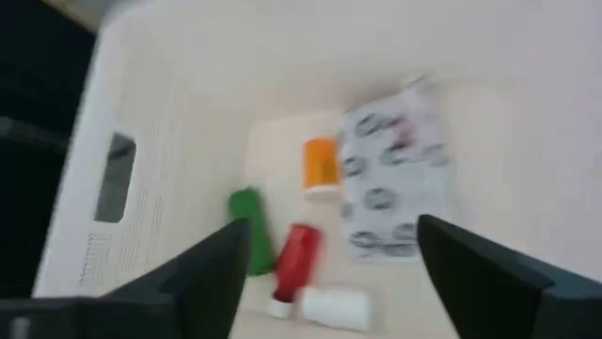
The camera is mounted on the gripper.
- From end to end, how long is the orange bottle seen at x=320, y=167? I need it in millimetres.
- roughly 68 mm
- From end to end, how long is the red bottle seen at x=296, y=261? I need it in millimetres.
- roughly 103 mm
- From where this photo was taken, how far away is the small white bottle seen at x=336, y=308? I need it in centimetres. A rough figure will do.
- roughly 31 cm
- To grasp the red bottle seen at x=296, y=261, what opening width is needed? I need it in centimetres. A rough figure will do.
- roughly 4 cm
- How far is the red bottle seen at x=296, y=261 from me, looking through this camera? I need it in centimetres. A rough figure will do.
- roughly 33 cm
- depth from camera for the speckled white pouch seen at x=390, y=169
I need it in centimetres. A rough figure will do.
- roughly 30 cm
